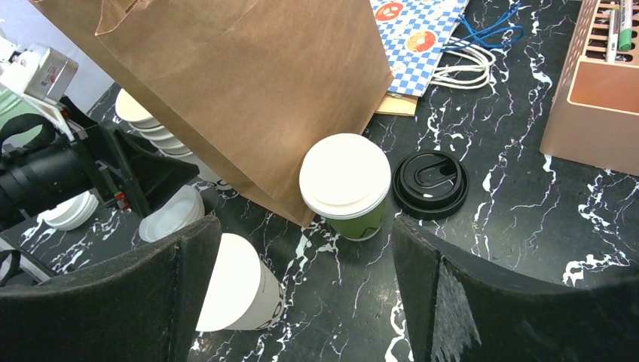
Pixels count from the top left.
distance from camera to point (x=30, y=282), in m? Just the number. 0.479
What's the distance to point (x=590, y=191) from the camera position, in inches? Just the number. 14.3
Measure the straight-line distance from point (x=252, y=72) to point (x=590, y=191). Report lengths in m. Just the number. 0.384
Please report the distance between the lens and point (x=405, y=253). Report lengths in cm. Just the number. 12.5
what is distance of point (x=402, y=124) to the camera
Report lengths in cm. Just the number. 47.1
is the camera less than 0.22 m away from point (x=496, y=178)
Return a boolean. false
